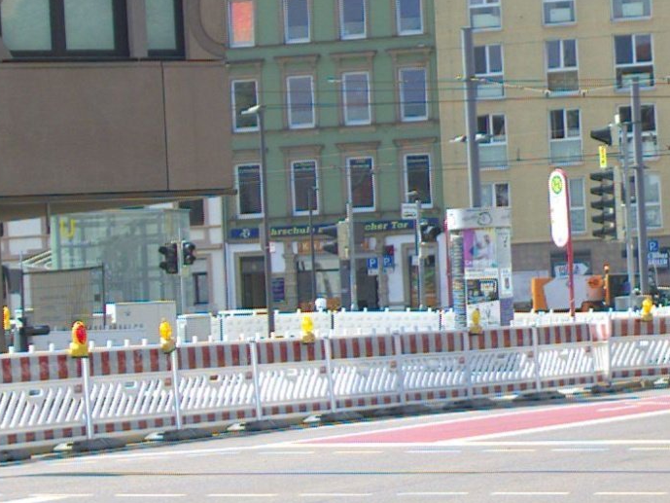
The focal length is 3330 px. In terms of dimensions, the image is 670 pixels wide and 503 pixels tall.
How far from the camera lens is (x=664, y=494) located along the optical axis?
22.4 metres

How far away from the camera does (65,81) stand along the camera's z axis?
148ft

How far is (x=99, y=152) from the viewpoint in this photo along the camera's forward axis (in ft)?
149

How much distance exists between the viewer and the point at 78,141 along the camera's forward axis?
148 ft

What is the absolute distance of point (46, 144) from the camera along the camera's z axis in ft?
147

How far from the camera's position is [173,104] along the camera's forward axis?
4582 centimetres

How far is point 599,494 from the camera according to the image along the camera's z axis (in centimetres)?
2261

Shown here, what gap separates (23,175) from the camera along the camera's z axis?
44.7m

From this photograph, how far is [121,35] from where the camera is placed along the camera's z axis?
150 feet
